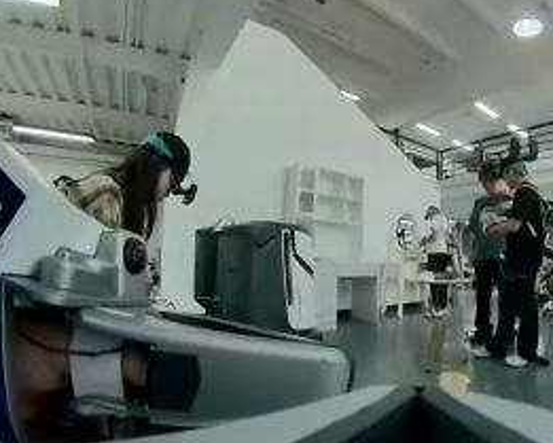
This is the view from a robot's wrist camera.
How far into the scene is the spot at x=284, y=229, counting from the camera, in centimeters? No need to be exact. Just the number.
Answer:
247
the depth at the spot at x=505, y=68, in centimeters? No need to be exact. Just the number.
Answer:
534
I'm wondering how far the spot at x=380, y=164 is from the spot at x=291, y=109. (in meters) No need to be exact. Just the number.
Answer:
1.53
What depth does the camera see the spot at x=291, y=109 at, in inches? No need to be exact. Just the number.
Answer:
155
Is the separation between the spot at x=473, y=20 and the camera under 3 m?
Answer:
no
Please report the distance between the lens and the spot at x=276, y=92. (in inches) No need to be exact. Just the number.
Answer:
151
